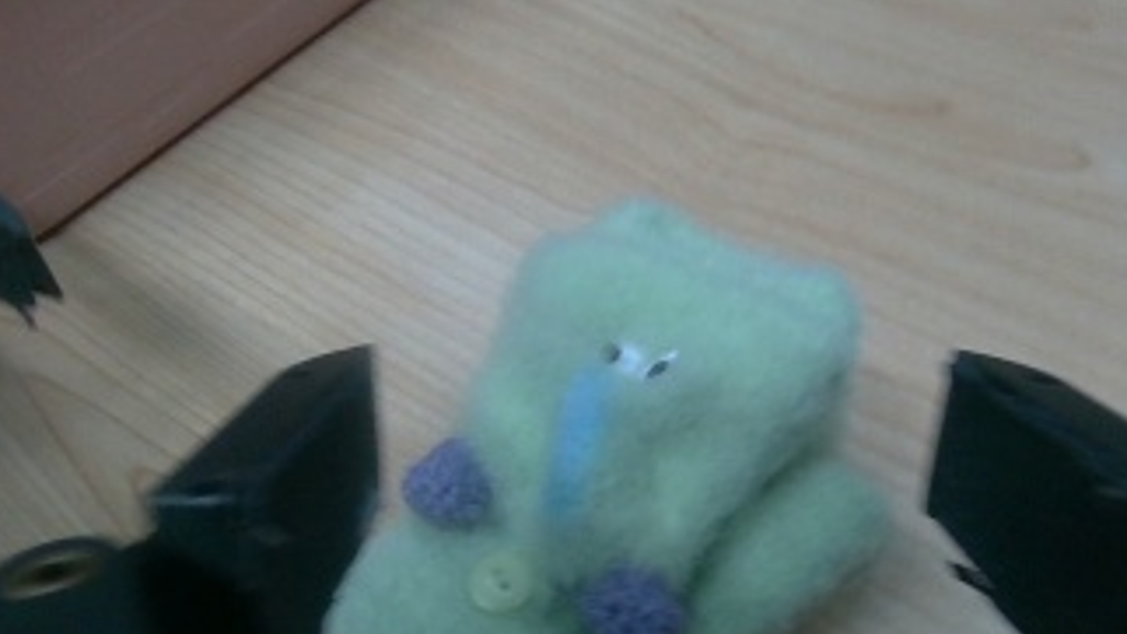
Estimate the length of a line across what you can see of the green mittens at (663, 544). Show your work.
Real size ≈ 7.2 cm
Opposite edges: (457, 430), (797, 618)
Size in pixels = √((797 - 457)² + (618 - 430)²) = 389 px
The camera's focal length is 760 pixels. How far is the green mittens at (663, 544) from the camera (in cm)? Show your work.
Distance from the camera = focal length · real size / size in pixels = 760 · 7.2 / 389 = 14.1 cm
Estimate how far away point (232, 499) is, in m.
0.063
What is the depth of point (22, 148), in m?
0.211
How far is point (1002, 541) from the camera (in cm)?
8.1
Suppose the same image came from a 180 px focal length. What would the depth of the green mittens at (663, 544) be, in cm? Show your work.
Distance from the camera = focal length · real size / size in pixels = 180 · 7.2 / 389 = 3.3 cm
